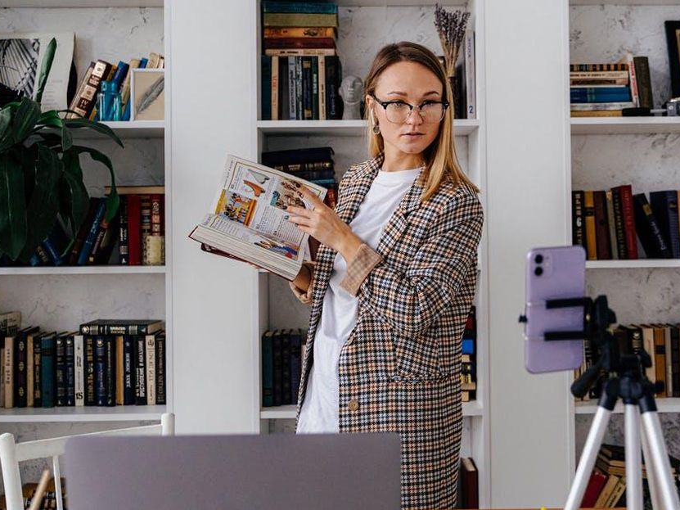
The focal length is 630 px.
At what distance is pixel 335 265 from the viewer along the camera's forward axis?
1.60m

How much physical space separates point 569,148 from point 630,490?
1598 millimetres

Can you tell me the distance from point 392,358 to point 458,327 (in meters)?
0.20

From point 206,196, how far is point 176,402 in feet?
2.31

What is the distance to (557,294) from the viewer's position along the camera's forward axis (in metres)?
0.72

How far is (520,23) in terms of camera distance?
2.12 metres

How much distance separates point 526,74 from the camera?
2.12 m

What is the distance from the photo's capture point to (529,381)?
7.02ft

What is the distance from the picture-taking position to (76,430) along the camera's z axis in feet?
8.15

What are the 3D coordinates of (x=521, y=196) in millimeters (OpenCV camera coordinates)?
(623, -202, 2133)

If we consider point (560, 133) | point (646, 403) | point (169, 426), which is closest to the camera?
point (646, 403)

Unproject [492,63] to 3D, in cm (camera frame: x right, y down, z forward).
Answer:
(52, -65, 212)

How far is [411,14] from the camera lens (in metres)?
2.44

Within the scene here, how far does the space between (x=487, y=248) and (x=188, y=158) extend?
106 cm

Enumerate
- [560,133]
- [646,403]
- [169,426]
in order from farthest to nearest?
[560,133]
[169,426]
[646,403]

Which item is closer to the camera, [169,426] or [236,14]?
[169,426]

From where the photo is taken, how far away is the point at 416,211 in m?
1.50

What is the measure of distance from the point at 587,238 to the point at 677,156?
586 mm

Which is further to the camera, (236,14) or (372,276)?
(236,14)

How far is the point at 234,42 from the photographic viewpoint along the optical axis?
216 cm

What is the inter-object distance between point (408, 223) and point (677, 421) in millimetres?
1670

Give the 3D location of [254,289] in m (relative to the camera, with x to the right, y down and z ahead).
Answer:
(-0.29, 0.12, 2.16)

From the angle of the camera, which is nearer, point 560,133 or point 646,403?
point 646,403
